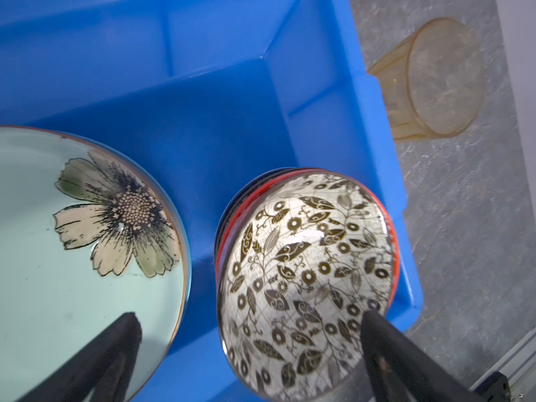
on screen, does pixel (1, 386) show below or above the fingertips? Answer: In the camera image, pixel (1, 386) is below the fingertips.
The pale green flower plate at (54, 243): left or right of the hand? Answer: Confirmed: left.
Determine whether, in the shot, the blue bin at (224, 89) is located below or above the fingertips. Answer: The blue bin at (224, 89) appears above the fingertips in the shot.
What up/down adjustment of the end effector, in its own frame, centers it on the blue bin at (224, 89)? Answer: The gripper should go 7.7 centimetres up.
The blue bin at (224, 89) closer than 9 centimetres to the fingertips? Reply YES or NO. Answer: NO.
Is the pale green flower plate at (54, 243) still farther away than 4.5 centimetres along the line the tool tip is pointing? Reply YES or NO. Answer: YES.
